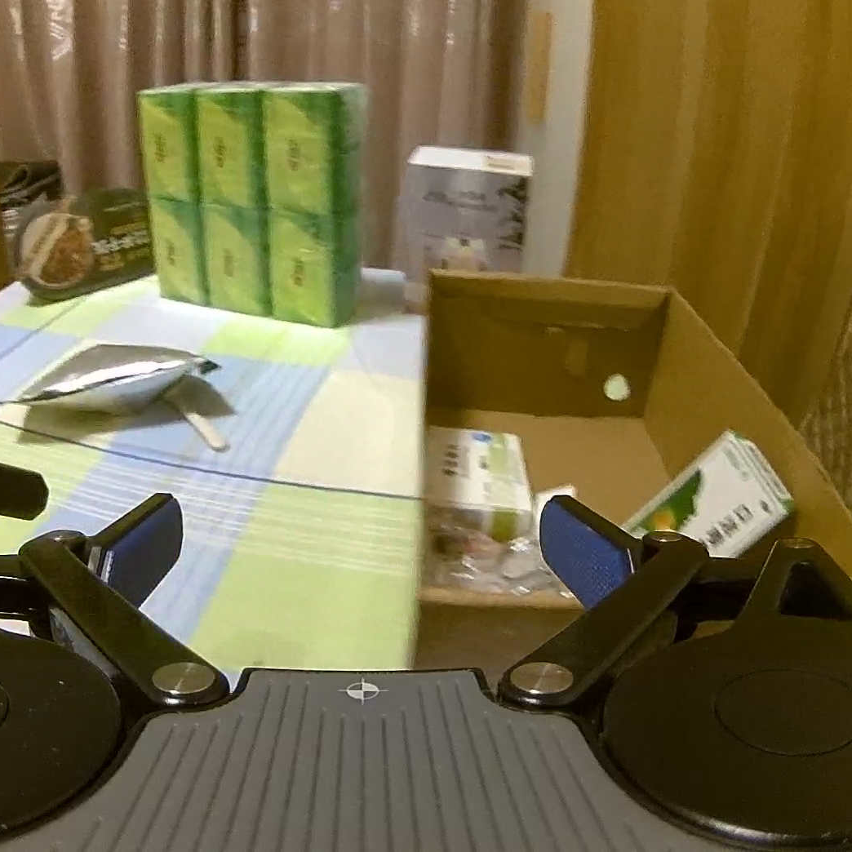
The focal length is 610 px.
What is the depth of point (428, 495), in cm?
36.6
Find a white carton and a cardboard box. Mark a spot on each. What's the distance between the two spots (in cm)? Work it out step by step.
White carton: pixel (465, 197), depth ≈ 63.6 cm
Cardboard box: pixel (524, 356), depth ≈ 50.4 cm
Difference in the image plane ≈ 17.2 cm
Depth difference = 63.6 - 50.4 = 13.2 cm
Distance = √(difference in the image plane² + depth difference²) = √(17.2² + 13.2²) = 21.7 cm
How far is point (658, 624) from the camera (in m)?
0.065
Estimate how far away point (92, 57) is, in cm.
153.8
